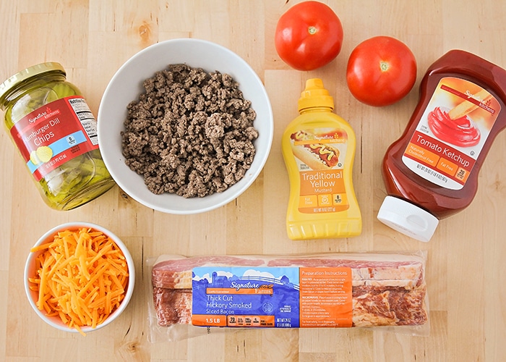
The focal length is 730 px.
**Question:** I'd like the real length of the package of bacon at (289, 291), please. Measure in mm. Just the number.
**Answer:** 266

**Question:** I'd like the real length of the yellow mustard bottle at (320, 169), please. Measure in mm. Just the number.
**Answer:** 161

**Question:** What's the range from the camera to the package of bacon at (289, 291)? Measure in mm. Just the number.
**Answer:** 699

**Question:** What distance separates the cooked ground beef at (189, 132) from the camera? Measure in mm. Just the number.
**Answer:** 698

